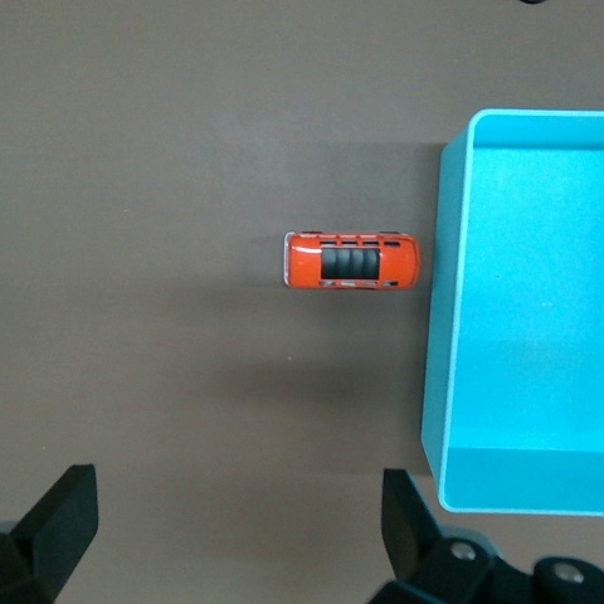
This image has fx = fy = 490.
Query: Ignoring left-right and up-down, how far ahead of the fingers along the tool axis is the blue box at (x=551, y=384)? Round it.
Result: Approx. 31 centimetres
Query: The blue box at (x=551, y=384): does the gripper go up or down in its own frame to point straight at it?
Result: Down
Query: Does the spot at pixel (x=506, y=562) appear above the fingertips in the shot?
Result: No
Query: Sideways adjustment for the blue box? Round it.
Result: Right by 29 centimetres
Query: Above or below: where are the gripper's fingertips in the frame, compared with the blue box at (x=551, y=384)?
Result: Below
